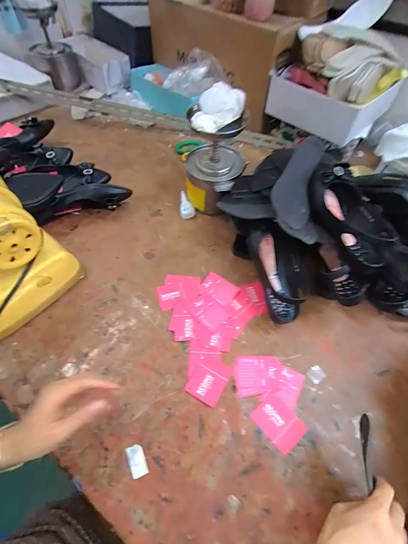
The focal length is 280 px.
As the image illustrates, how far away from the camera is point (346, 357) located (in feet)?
1.682

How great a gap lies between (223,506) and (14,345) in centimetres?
43.1

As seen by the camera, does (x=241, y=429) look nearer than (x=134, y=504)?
No

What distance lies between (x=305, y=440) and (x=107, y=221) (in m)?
0.620

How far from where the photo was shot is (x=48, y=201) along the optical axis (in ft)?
2.094

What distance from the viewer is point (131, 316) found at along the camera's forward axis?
55.3 centimetres

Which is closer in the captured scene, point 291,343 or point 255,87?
point 291,343

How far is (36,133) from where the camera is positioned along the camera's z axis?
827 mm

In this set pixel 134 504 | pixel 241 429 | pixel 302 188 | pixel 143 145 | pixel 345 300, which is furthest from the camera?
pixel 143 145

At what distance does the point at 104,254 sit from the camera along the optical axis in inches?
25.10

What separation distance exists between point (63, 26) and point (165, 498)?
5.843ft

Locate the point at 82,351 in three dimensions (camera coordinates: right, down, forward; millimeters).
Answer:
(-219, 143, 511)

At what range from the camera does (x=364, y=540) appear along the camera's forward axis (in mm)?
297

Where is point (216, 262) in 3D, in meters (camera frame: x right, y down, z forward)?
(0.027, -0.022, 0.623)

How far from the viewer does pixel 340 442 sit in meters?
0.437

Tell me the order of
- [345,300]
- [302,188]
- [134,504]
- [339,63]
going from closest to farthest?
[134,504] < [345,300] < [302,188] < [339,63]

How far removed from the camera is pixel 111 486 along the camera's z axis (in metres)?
0.394

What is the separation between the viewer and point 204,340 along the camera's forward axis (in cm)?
52.1

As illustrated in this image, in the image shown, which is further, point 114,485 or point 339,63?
point 339,63

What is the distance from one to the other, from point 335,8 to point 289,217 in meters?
0.712

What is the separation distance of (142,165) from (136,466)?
2.373 feet

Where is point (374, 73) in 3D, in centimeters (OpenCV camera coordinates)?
(40.7, -47.5, 67.7)

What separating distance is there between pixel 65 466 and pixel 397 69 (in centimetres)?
111.2
